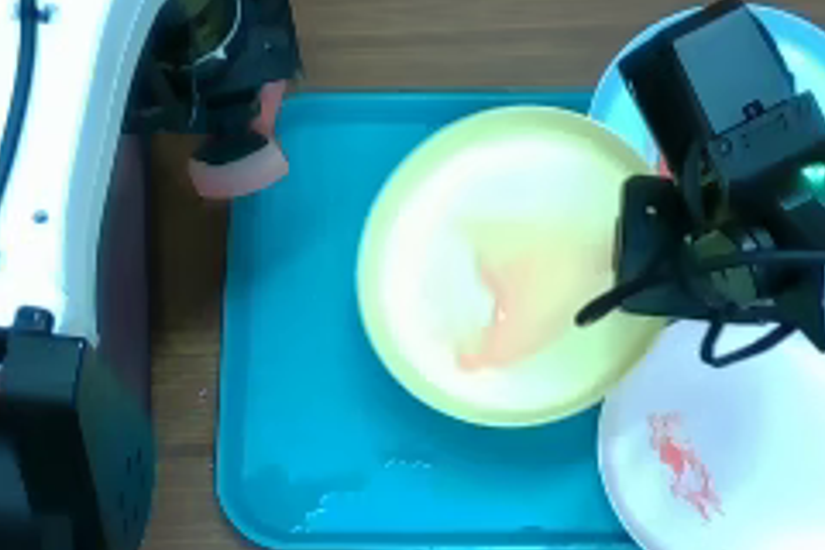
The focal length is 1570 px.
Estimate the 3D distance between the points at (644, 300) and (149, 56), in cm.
25.9
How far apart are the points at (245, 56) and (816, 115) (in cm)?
28.5
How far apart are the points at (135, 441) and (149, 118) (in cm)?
22.8
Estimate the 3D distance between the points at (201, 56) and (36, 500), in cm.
26.3
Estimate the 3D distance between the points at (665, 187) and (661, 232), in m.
0.022
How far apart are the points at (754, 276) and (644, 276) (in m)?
0.172
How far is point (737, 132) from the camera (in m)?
0.630
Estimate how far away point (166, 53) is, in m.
0.724
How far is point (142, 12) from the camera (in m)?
0.602
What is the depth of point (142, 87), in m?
0.760
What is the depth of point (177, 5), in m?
0.689
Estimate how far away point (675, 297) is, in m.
0.753
